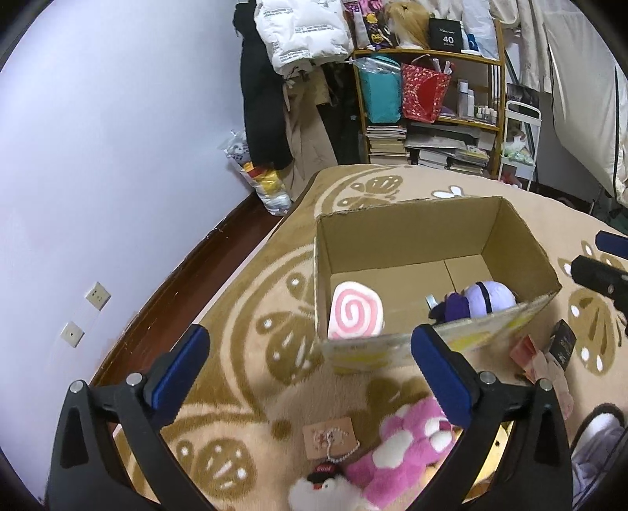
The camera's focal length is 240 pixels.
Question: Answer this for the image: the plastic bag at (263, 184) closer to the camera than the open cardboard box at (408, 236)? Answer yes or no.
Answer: no

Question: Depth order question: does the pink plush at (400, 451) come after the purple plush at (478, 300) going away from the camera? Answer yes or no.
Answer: no

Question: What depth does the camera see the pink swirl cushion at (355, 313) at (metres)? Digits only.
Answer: 0.233

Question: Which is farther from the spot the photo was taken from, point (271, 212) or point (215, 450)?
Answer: point (271, 212)

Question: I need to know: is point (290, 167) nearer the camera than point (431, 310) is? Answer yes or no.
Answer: no

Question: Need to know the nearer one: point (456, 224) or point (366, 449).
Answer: point (366, 449)

